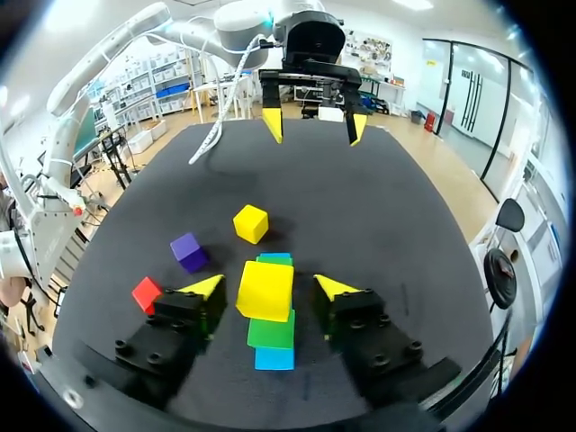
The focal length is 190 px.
(1) What's the z-distance of the point at (202, 209) from the camera in centimetres? Round it. Spell it out.
Solution: twenty-eight centimetres
(2) depth from camera for the point at (259, 336)
(Unit: centimetres) Round it. Spell it out.
Solution: ten centimetres
(3) Can you tell how far the point at (392, 139) is from the camera in centimetres? Round it. Spell it out.
Solution: forty-six centimetres
(4) What's the z-distance of the point at (158, 284) from the camera in centimetres? Round it. Spell it out.
Solution: eighteen centimetres
(5) Find the distance between the point at (325, 342) and the camera. (Unit: centimetres) Round it. Spell it out.
Solution: fourteen centimetres
